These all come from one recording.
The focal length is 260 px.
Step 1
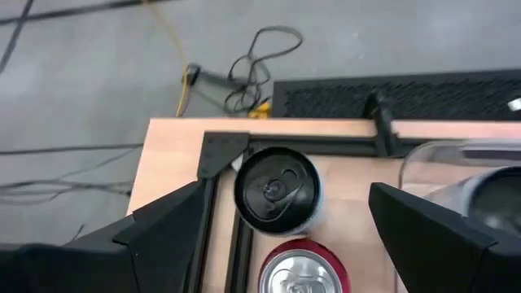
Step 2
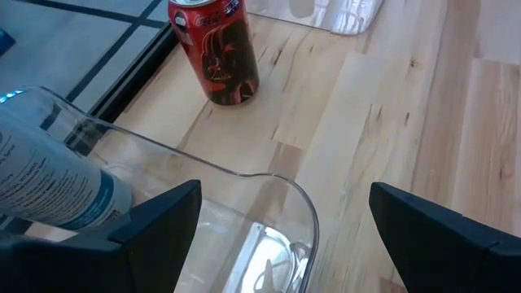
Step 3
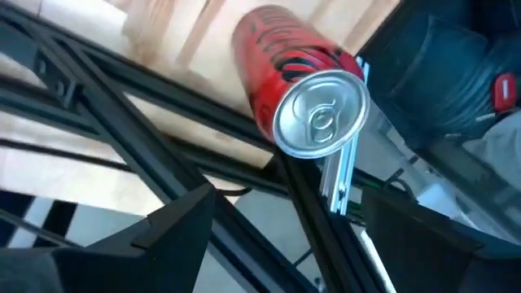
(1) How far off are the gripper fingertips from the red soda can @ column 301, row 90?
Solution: 5 centimeters
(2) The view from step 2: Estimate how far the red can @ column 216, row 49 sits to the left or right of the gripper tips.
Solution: left by 5 centimeters
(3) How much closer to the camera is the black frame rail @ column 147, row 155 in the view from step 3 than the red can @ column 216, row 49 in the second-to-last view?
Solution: 8 centimeters
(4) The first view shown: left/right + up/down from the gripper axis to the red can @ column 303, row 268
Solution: right by 2 centimeters, then down by 8 centimeters
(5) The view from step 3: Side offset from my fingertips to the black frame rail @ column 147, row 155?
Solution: left by 8 centimeters
